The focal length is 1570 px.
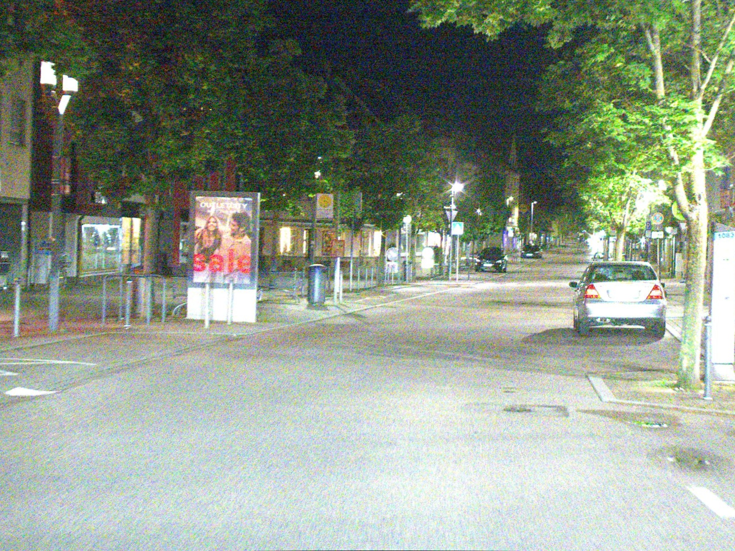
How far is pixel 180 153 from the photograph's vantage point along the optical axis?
102ft

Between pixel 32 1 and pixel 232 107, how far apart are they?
39.9 ft

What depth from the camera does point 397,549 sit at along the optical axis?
8.12 metres

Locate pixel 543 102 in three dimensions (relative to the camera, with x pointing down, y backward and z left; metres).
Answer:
(-4.54, -41.57, -4.65)

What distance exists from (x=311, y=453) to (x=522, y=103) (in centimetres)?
3101

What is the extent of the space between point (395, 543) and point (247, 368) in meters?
12.2

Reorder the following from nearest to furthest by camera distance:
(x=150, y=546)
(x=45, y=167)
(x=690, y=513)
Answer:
(x=150, y=546), (x=690, y=513), (x=45, y=167)

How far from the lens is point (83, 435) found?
12.6 m

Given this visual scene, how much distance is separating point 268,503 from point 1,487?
177 cm

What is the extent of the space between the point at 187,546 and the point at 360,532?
0.98 metres

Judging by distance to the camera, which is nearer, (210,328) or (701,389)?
(701,389)

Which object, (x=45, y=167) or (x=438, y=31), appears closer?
(x=438, y=31)

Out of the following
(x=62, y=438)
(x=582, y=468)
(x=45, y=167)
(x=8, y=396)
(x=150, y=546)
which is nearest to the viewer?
(x=150, y=546)

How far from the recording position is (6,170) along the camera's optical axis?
139ft

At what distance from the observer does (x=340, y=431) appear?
13.4m

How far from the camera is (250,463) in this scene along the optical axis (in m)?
11.3

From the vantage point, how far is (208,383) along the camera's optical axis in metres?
17.9

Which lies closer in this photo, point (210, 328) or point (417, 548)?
point (417, 548)

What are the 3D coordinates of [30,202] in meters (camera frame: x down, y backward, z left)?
(-2.07, -44.68, 9.56)

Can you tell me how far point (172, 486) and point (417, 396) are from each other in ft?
22.3

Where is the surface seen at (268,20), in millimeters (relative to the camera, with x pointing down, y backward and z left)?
(-5193, -32289, 2043)

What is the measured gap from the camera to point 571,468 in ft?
37.5

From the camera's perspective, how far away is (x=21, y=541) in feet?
26.6
